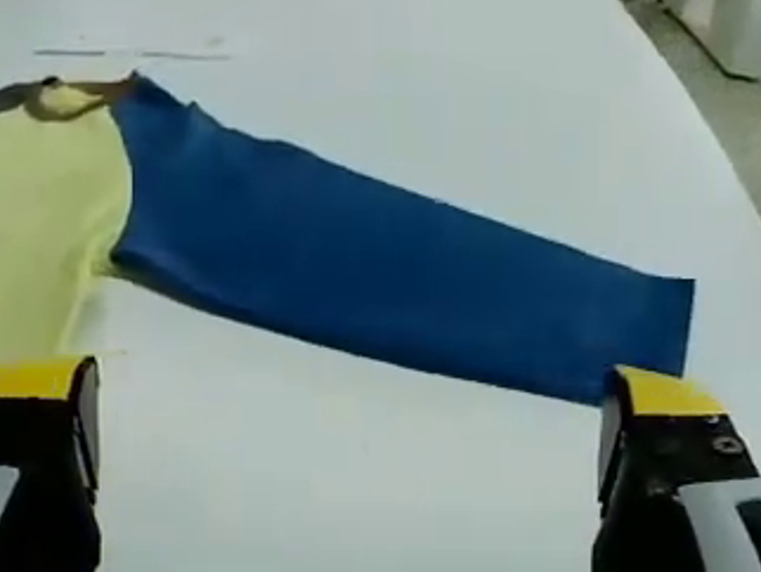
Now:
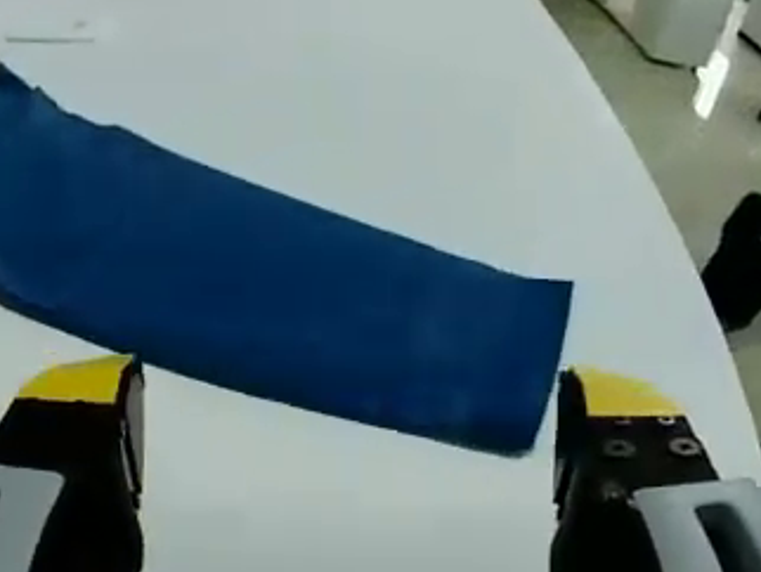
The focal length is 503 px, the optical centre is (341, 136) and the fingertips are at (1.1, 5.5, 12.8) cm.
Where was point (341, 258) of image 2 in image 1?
[501, 260]
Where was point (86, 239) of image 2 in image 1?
[271, 246]
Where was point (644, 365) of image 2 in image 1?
[732, 363]
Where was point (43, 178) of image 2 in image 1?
[216, 189]
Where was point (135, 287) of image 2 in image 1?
[327, 288]
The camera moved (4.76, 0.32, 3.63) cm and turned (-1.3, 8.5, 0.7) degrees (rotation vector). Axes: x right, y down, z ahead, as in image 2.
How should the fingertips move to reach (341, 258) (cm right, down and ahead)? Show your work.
Same point in image 1: (501, 260)
Lens distortion: too large to triangulate
Depth ≈ 21.5 cm
Right of the camera ≈ 0.0 cm
Down from the camera ≈ 5.4 cm
From the fingertips = (right, down, depth) - fingertips = (0.0, 5.4, 21.5) - (1.1, 5.5, 12.8) = (-1.1, -0.1, 8.7) cm
Would closing now pinch that exact spot? no
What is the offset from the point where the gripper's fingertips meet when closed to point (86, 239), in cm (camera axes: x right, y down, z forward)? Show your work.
Same point in image 1: (271, 246)
Lens distortion: too large to triangulate
Depth ≈ 21.3 cm
Right of the camera ≈ -12.1 cm
Down from the camera ≈ 4.9 cm
From the fingertips = (right, down, depth) - fingertips = (-12.1, 4.9, 21.3) - (1.1, 5.5, 12.8) = (-13.2, -0.6, 8.5) cm
Would closing now pinch that exact spot? no
